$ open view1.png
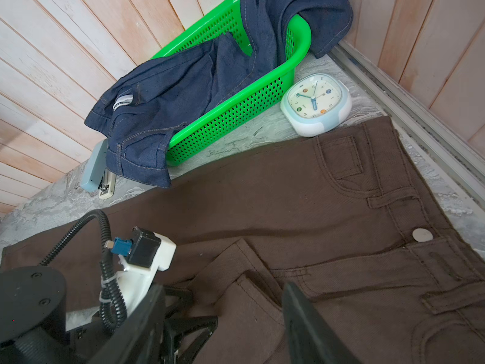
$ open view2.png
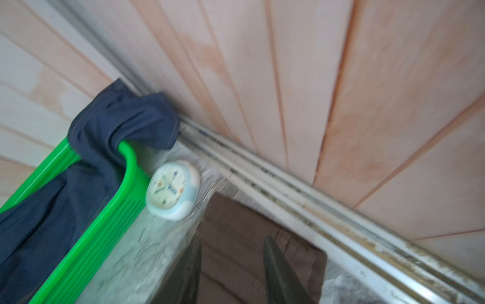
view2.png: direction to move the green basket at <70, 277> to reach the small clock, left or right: right
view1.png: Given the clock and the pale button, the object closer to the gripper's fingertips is the pale button.
